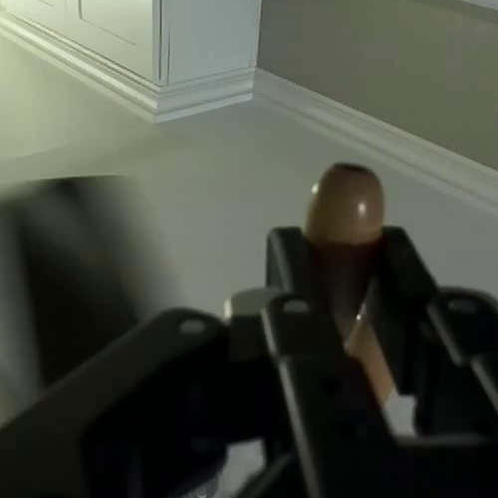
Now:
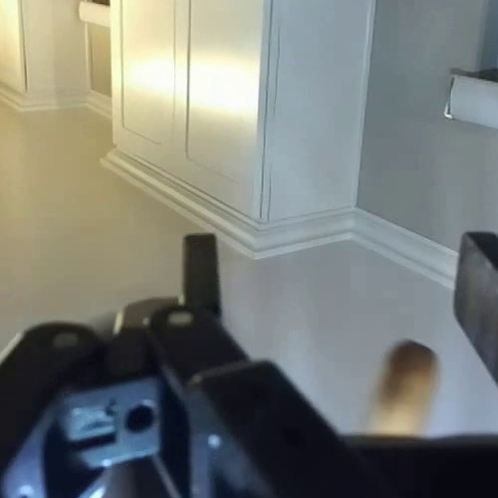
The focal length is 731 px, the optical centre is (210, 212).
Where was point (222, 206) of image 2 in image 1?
[121, 70]
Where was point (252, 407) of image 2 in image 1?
on the gripper
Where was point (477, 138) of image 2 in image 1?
out of view
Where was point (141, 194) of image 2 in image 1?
[36, 60]
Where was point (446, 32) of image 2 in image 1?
out of view
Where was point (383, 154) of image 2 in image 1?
[283, 12]
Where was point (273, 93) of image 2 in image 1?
out of view
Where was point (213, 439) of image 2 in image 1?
on the gripper
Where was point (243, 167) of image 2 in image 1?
[140, 28]
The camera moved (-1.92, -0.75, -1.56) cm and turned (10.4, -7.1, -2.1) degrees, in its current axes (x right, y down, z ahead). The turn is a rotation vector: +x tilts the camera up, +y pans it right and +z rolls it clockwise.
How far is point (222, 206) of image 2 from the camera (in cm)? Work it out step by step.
Match in image 1: (121, 70)
Lens distortion: small
With the camera's turn undone = (121, 70) rotated by (-10.4, 7.1, 2.1) degrees = (216, 204)
Parallax in x = 216 - 222 = -6 px, too small to triangulate
Estimated depth ~ 200.5 cm
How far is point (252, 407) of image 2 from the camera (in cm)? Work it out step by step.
Match in image 1: it moves with the camera, so can't triangulate
Estimated depth ~ 9.4 cm
